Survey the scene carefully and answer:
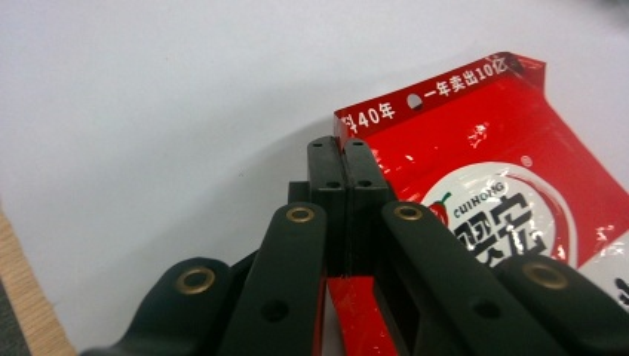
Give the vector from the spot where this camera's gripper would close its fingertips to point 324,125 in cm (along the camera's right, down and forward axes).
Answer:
(0.0, -1.9, 3.8)

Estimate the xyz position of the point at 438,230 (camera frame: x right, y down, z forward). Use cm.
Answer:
(2.7, 1.2, 7.1)

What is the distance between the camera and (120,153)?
0.127 m

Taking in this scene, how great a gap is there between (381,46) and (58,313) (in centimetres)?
17.6

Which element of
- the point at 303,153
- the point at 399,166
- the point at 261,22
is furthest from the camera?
the point at 261,22

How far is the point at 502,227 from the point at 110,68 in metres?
0.177

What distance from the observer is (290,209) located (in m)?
0.080

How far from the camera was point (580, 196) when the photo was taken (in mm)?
140

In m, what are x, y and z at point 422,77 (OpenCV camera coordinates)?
(0.054, -0.051, 0.163)

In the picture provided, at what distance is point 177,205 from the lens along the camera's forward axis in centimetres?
12.4

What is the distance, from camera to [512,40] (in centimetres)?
18.2

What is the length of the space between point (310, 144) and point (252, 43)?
73mm

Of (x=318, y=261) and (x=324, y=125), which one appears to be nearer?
(x=318, y=261)

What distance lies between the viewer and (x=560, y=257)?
0.415 feet

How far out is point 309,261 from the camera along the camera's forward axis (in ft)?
0.205

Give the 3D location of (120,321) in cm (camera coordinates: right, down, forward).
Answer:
(-6.6, 4.8, 10.8)

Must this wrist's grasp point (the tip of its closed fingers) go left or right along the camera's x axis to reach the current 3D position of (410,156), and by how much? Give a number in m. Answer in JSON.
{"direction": "right", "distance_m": 0.031}

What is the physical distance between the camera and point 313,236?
0.229 feet

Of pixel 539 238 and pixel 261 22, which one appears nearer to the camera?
pixel 539 238

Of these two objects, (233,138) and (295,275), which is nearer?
(295,275)

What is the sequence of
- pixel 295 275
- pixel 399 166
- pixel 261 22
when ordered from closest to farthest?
1. pixel 295 275
2. pixel 399 166
3. pixel 261 22

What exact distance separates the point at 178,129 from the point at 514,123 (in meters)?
0.146

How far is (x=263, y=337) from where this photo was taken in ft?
0.154

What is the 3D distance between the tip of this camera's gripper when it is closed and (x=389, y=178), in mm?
24

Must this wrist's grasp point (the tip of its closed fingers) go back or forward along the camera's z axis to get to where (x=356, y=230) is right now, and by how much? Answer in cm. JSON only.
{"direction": "back", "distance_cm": 2.1}

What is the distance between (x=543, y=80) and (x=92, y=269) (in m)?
0.214

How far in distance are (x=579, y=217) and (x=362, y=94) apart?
0.351ft
